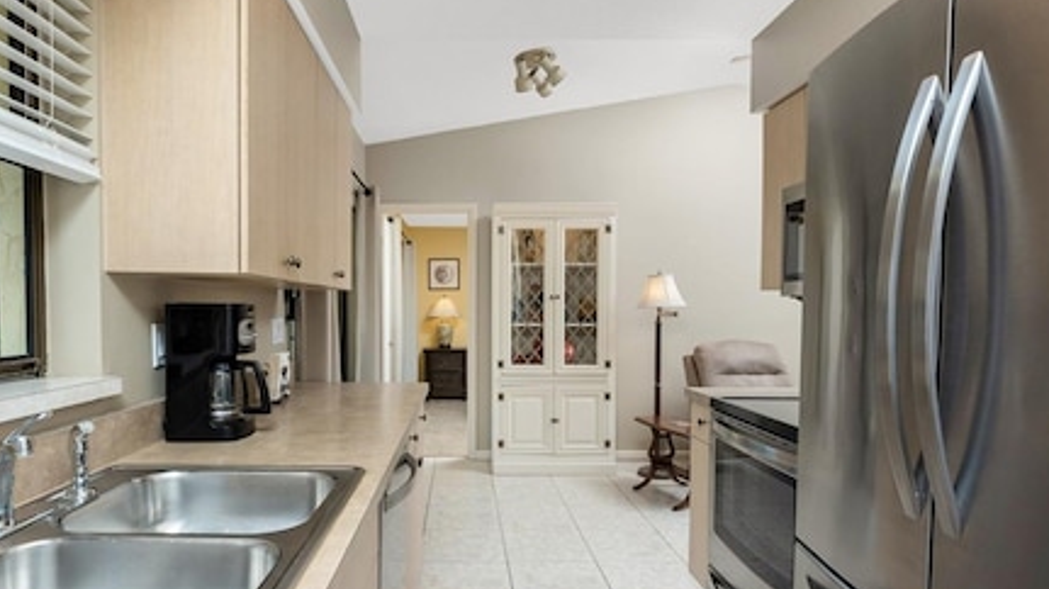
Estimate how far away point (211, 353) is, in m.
1.57
